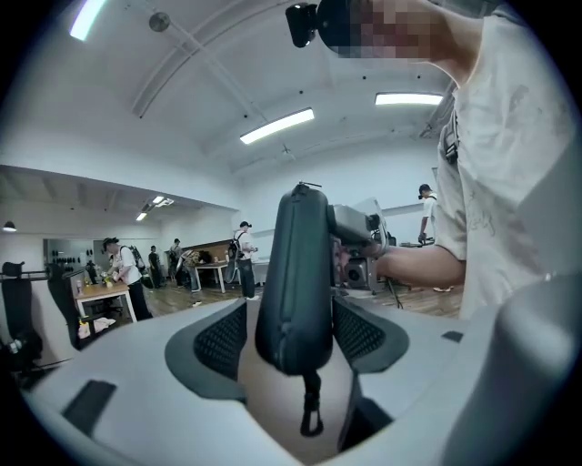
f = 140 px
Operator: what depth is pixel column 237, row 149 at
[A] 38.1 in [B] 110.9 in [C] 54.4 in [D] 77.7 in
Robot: B
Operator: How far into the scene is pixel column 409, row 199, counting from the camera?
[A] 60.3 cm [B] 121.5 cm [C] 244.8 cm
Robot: C
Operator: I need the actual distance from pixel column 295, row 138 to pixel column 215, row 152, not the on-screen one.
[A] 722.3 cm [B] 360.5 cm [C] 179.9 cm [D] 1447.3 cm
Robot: C
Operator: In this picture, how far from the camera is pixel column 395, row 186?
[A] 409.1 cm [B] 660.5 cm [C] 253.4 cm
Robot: C
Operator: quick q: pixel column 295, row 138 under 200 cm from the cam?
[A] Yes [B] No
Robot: B
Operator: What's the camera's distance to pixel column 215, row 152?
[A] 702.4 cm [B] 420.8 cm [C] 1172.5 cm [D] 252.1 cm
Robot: D
